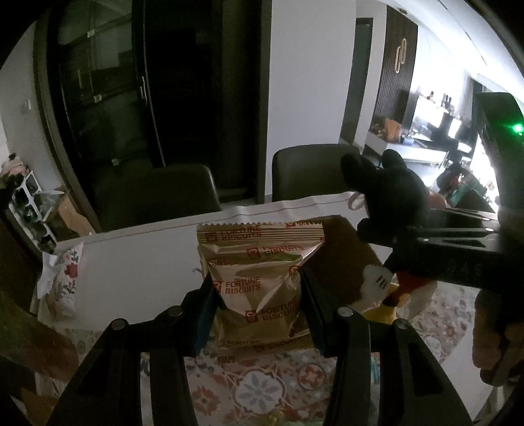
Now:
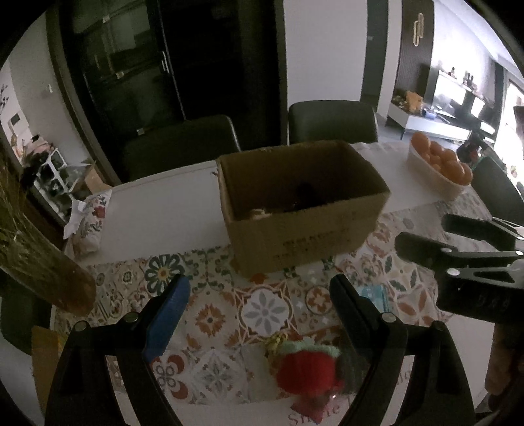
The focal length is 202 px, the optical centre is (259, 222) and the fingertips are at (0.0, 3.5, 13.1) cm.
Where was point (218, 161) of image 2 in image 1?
[198, 234]
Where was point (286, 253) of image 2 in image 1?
[275, 339]
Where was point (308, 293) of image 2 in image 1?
[300, 372]
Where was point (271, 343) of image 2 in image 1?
[269, 423]
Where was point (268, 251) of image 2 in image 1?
[256, 338]
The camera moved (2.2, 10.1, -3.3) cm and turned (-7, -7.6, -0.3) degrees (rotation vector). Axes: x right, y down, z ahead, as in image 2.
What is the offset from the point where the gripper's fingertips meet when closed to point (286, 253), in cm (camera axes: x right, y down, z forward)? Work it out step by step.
In image 1: (275, 339)
Lens distortion: too large to triangulate
Depth: about 29.7 cm
Right of the camera = (x - centre x) * depth / focal length = (286 - 259) * 29.7 / 202 = 4.0 cm
Down from the camera = (y - centre y) * depth / focal length = (253 - 222) * 29.7 / 202 = 4.6 cm
Offset = (right, down, depth) - fingertips = (4.0, 4.6, 29.7) - (0.0, 3.5, 13.1) = (4.0, 1.1, 16.6) cm
Would the fingertips close on that exact spot? no
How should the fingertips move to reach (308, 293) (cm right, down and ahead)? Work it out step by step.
In image 1: (300, 372)
Lens distortion: too large to triangulate
Depth: about 32.0 cm
Right of the camera: about 8.2 cm
Down from the camera: about 11.9 cm
Offset = (right, down, depth) - fingertips = (8.2, 11.9, 32.0) - (0.0, 3.5, 13.1) = (8.2, 8.4, 18.9) cm
Would the fingertips close on that exact spot? no
